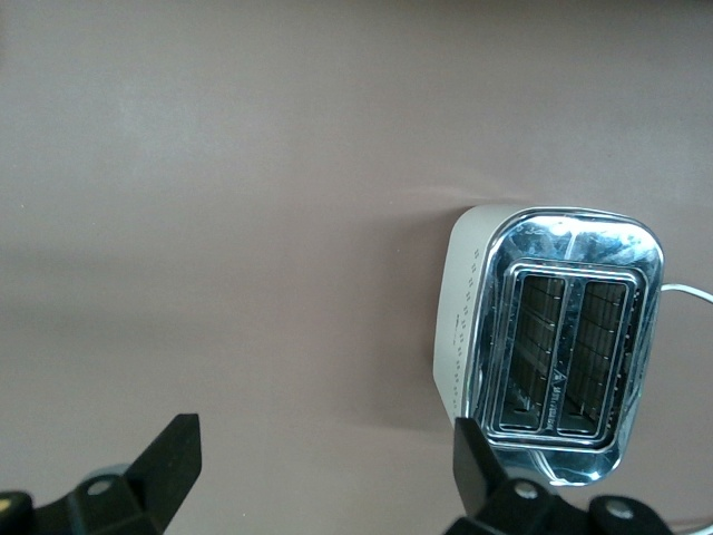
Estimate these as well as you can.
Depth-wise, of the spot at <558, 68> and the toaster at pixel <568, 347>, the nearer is the toaster at pixel <568, 347>.
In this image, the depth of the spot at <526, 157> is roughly 512 mm.
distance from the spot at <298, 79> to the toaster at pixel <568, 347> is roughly 402 mm
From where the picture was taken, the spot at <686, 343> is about 548 mm away.
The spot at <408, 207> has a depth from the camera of 522 mm.
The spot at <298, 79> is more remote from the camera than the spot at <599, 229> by 152 mm.
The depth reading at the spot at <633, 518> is 91 mm.
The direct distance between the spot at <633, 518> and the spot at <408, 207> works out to 449 mm.
